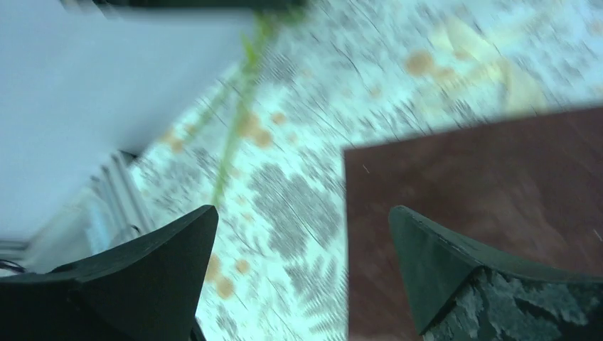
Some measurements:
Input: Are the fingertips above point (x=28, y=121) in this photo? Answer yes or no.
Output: no
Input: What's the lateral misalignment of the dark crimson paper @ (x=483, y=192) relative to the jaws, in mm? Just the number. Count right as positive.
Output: 197
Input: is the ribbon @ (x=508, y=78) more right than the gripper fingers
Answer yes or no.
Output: yes
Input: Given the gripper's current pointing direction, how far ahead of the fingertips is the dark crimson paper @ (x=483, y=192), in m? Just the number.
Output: 0.118
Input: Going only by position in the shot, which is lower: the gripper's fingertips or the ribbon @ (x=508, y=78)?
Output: the gripper's fingertips
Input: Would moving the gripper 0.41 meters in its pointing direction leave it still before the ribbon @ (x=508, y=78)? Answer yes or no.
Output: no
